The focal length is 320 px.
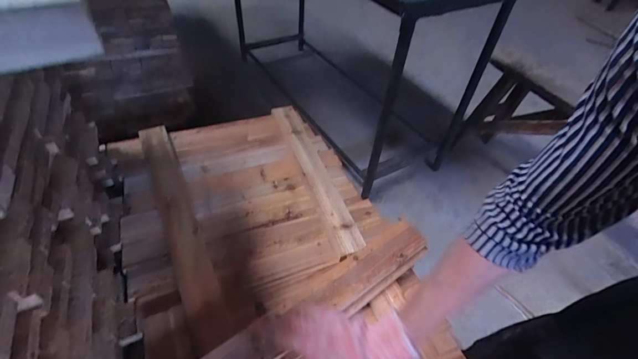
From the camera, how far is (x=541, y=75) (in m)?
1.15

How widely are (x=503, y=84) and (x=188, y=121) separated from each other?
1.31 m

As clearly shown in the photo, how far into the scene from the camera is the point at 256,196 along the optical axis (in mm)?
732

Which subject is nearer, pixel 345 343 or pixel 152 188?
pixel 345 343

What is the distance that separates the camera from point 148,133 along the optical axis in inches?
32.46

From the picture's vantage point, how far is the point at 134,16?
1.08 metres

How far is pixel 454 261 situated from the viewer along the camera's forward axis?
0.40m

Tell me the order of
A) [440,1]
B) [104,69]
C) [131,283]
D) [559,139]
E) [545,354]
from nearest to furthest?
1. [559,139]
2. [545,354]
3. [131,283]
4. [440,1]
5. [104,69]

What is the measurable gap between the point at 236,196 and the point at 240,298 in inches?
9.48

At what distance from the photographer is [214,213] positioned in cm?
69.6

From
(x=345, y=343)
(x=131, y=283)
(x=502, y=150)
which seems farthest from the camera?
(x=502, y=150)

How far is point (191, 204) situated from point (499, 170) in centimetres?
134.9

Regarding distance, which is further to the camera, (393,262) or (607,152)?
(393,262)

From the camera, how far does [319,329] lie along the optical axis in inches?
16.76

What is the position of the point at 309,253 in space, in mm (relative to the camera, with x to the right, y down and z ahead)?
(-19, 146, 638)

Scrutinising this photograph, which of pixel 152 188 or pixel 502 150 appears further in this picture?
pixel 502 150

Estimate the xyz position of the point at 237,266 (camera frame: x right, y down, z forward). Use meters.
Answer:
(-0.153, 0.164, 0.606)

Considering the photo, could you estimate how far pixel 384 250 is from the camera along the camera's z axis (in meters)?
0.59

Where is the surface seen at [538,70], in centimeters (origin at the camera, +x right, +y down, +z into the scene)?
(78.6, -39.0, 115.7)

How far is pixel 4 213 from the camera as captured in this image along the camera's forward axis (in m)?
0.33

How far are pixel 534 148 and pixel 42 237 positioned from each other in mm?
1808

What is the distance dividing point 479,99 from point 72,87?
1.48 meters

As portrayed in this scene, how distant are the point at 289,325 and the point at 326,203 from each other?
30.5 centimetres
